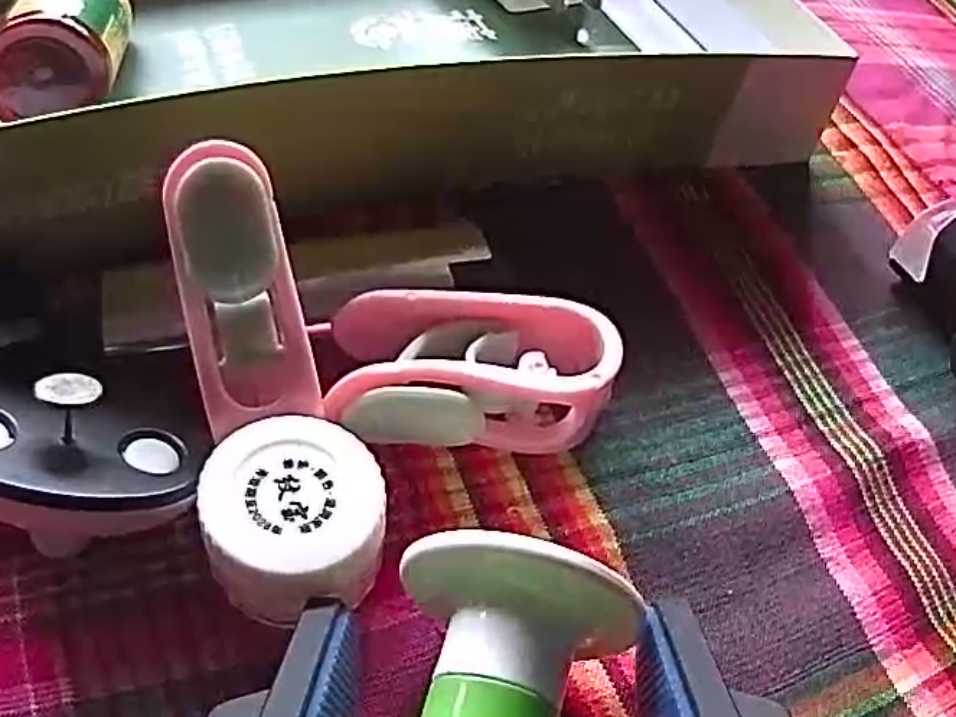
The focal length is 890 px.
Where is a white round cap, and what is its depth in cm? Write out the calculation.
Pixel: (293, 498)
Endpoints: (204, 540), (386, 495)
Apparent size = sqrt((386 - 204)**2 + (540 - 495)**2) = 187 px
Real size ~ 2.6 cm
Distance from the camera = focal length * real size / apparent size = 890 * 2.6 / 187 = 12.4 cm
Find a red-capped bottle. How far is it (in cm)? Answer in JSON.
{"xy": [59, 19], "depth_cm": 16.1}
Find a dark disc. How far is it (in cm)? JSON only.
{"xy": [59, 449], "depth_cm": 11.8}
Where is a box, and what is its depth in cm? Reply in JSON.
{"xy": [444, 126], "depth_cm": 16.8}
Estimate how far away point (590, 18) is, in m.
0.251
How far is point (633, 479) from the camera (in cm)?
15.4
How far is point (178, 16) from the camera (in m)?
0.221
